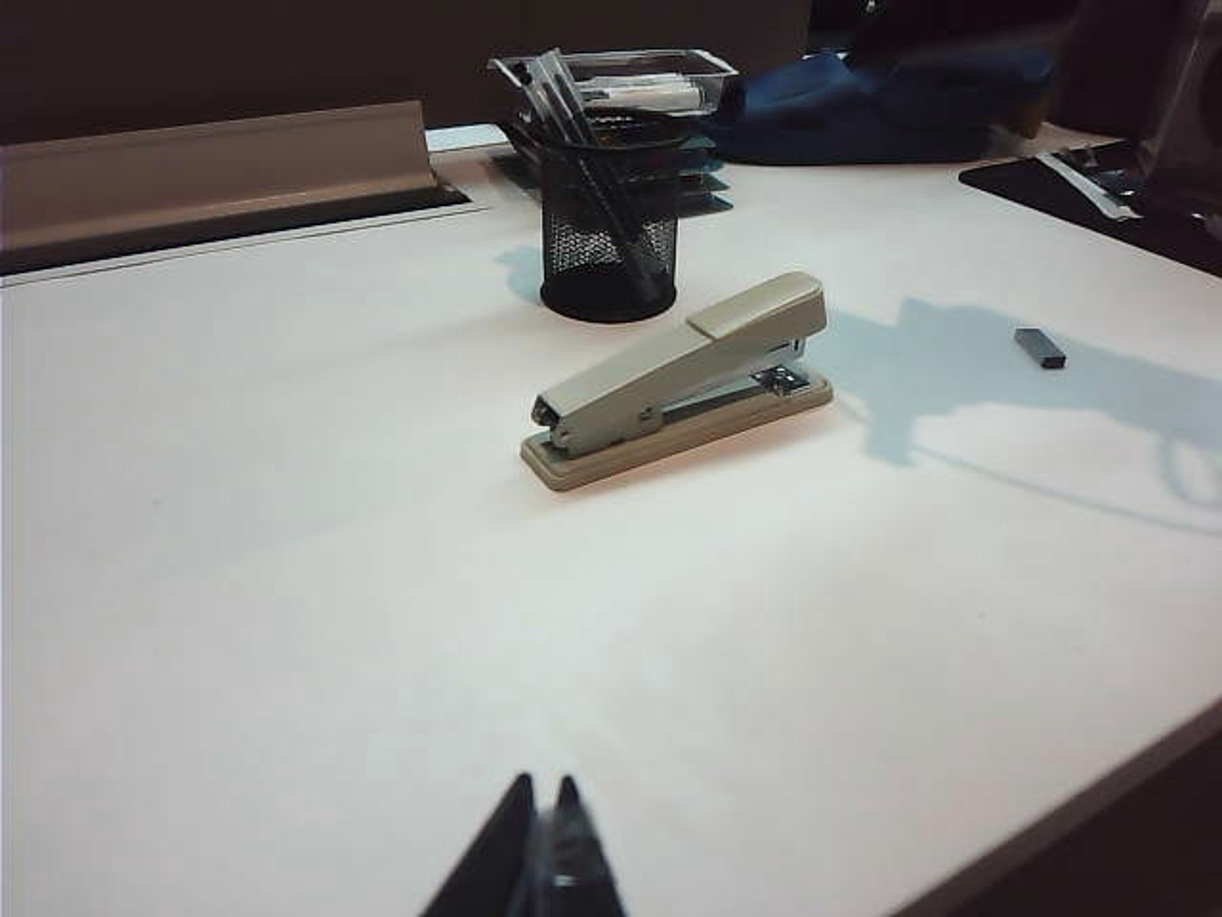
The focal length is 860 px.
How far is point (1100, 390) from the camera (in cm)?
44.4
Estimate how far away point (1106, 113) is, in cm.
84.4
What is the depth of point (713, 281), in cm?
55.0
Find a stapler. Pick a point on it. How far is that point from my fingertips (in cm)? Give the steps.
Where the fingertips would meet: at (542, 808), depth ≈ 9.5 cm
Stapler: at (678, 373), depth ≈ 37.8 cm
Forward = object depth - fingertip depth = 37.8 - 9.5 = 28.3 cm
Right of the fingertips ≈ 3.2 cm
Down from the fingertips ≈ -7.6 cm
Total distance = sqrt(forward^2 + right^2 + down^2) = sqrt(28.3^2 + 3.2^2 + (-7.6)^2) = 29.5 cm
